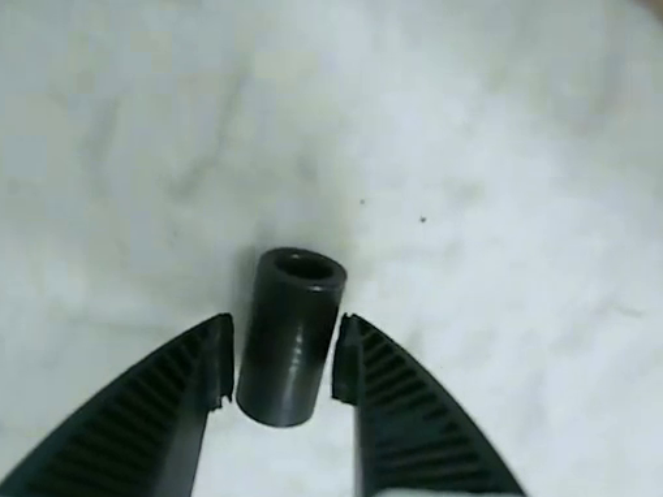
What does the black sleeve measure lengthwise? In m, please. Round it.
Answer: 0.04
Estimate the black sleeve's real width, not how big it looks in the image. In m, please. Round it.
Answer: 0.02
